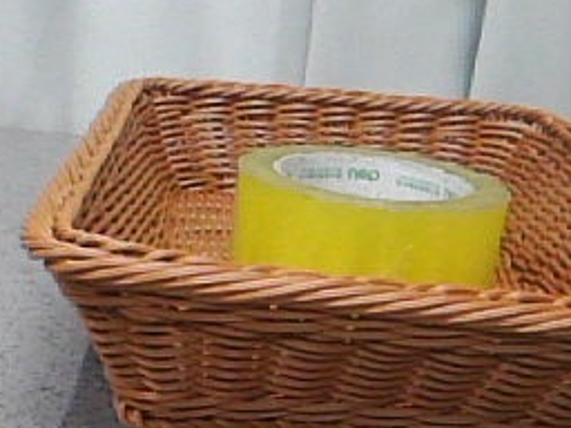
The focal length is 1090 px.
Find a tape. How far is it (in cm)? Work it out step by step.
Pixel: (335, 210)
Edge pixels: (238, 199), (502, 225)
Size in pixels = √((502 − 238)² + (225 − 199)²) = 265 px
Actual size ≈ 10.3 cm
Distance from the camera = focal length × actual size / size in pixels = 1090 × 10.3 / 265 = 42.4 cm
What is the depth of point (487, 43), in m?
0.745
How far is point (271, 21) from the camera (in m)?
0.744
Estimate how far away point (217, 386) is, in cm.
33.4
